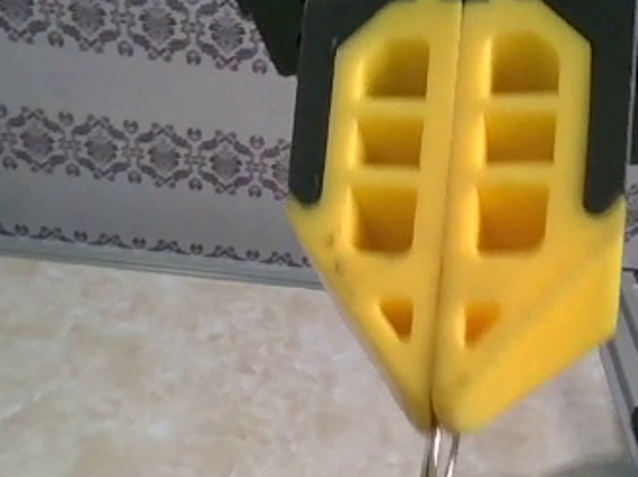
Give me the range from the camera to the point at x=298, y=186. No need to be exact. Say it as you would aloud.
One hundred nineteen millimetres
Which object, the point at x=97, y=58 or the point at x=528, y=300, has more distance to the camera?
The point at x=97, y=58
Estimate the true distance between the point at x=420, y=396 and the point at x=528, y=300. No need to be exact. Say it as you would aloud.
Twenty-one millimetres
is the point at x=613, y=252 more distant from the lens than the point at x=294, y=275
No
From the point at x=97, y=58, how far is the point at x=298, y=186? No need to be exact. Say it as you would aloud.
Six hundred fifty-seven millimetres
